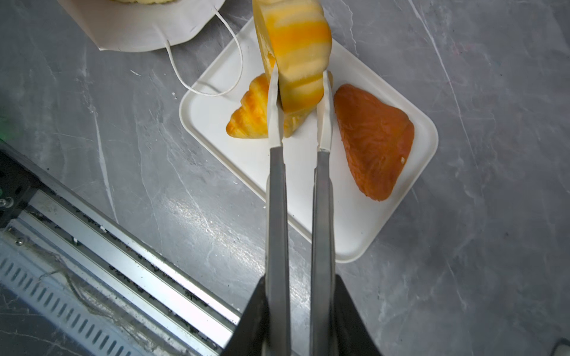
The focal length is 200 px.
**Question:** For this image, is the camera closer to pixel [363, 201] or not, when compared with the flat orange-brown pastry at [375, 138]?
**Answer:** no

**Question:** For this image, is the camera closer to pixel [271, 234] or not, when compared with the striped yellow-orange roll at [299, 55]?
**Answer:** yes

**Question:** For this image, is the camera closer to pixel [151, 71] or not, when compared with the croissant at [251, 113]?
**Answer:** no

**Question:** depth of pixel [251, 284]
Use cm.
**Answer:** That's 26.1 centimeters.

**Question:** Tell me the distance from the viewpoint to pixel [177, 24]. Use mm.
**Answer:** Looks like 276 millimeters.

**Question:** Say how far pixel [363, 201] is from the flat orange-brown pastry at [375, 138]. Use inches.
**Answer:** About 3.2 inches apart.

